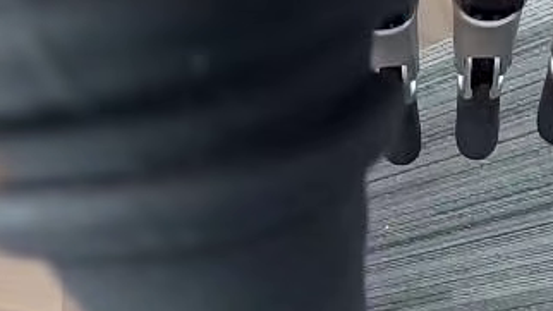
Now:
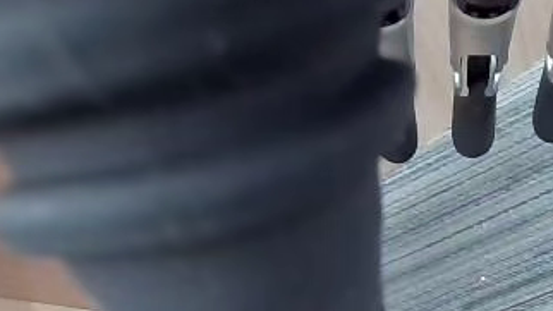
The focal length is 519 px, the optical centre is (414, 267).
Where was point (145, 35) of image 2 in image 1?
on the gripper
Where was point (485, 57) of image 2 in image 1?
on the gripper
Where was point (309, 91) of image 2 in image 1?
on the gripper
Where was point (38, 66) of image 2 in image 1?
on the gripper
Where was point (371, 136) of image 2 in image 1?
on the gripper
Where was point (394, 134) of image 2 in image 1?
on the gripper
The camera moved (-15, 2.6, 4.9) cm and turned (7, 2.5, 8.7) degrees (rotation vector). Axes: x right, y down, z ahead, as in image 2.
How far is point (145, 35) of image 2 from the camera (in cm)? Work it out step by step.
In image 1: it moves with the camera, so can't triangulate
Estimated depth ≈ 3.5 cm
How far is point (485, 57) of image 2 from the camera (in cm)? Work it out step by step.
In image 1: it moves with the camera, so can't triangulate
Estimated depth ≈ 15.0 cm
